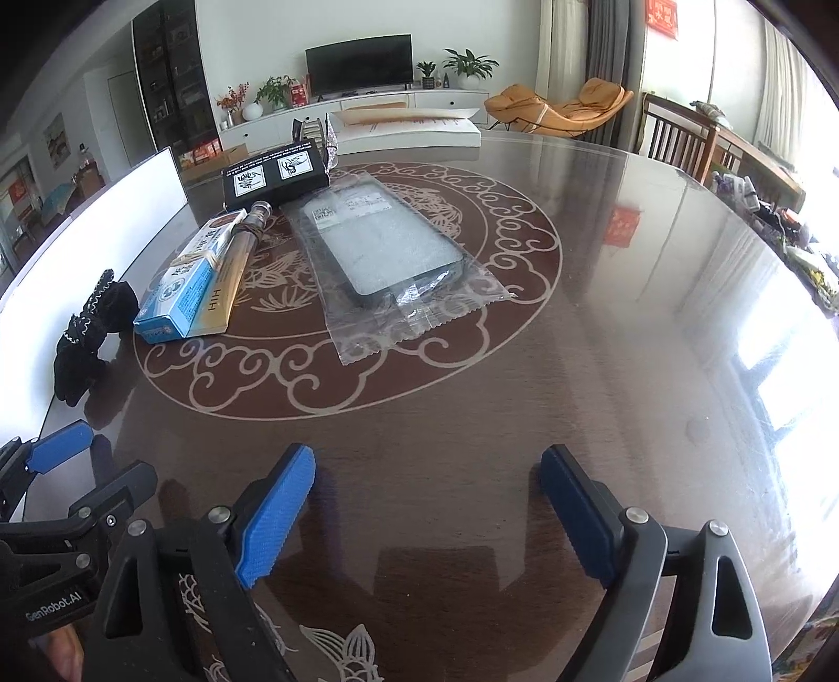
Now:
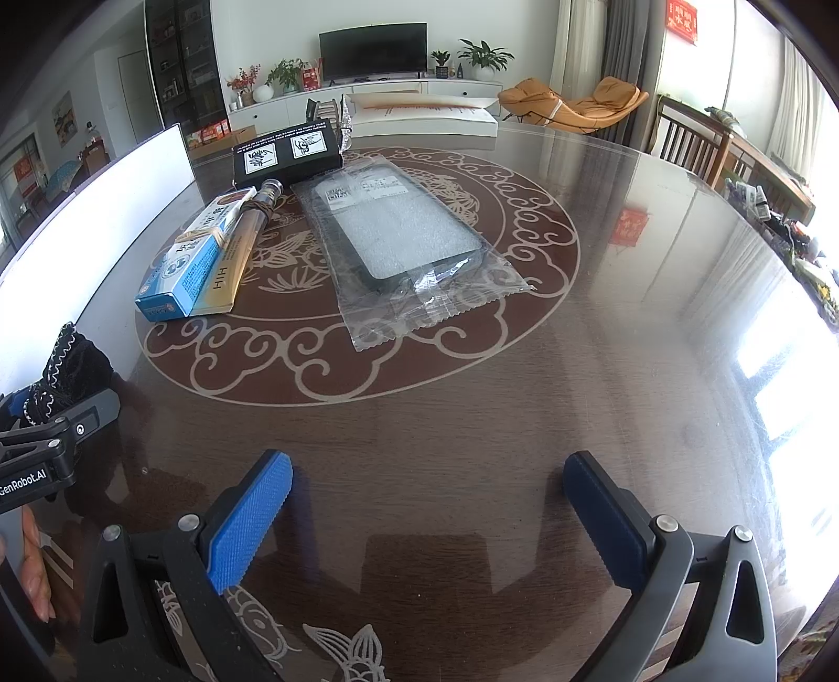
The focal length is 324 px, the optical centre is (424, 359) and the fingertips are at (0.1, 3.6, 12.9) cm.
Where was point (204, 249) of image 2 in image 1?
[198, 273]
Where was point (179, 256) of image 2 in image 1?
[175, 280]
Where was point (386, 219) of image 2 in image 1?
[369, 236]
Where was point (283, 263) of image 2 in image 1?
[274, 283]
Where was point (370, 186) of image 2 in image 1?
[355, 204]
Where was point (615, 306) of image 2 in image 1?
[609, 306]
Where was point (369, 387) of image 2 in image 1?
[356, 398]
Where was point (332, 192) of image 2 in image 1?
[319, 212]
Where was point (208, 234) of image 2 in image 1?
[202, 257]
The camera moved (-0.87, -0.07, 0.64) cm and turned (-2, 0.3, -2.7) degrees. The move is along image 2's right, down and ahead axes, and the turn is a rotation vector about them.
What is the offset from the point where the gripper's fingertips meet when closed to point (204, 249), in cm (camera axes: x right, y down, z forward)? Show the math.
Same point in image 1: (198, 273)
Lens distortion: too large to triangulate
Estimated depth: about 17.0 cm
Right of the camera: about -14.6 cm
Down from the camera: about -7.3 cm
Offset = (right, down, depth) - fingertips = (-14.6, -7.3, 17.0) - (0.1, 3.6, 12.9) = (-14.7, -10.9, 4.1) cm
Between the fingers? no
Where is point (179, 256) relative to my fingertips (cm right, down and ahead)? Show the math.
Same point in image 1: (175, 280)
Lens distortion: too large to triangulate
Estimated depth: about 16.6 cm
Right of the camera: about -16.7 cm
Down from the camera: about -7.0 cm
Offset = (right, down, depth) - fingertips = (-16.7, -7.0, 16.6) - (0.1, 3.6, 12.9) = (-16.8, -10.6, 3.7) cm
Between the fingers? no
